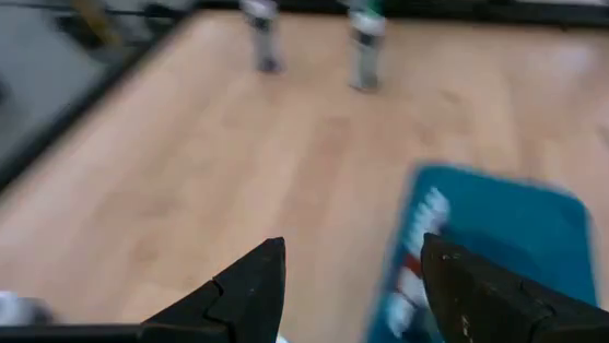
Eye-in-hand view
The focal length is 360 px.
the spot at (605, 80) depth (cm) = 46.6
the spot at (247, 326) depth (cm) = 6.8
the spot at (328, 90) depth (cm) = 48.3
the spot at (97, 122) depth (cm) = 46.1
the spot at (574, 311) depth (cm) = 5.8
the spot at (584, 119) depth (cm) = 41.3
